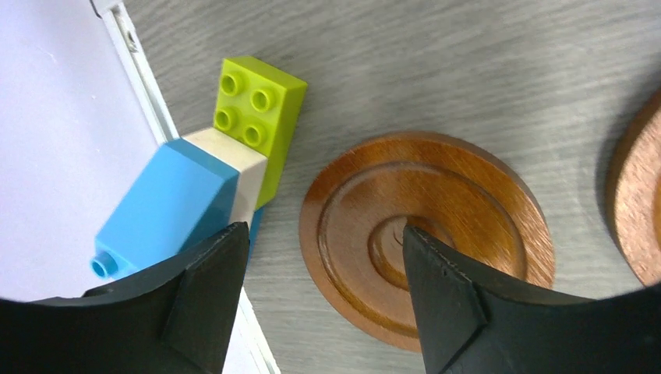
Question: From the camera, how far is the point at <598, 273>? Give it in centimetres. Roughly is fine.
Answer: 13cm

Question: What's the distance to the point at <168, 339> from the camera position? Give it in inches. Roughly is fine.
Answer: 3in

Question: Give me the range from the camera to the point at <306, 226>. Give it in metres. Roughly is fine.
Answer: 0.17m

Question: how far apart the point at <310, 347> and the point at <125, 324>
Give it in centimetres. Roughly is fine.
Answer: 18cm

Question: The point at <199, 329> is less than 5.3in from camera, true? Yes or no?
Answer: Yes

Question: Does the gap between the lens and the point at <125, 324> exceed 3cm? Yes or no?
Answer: Yes

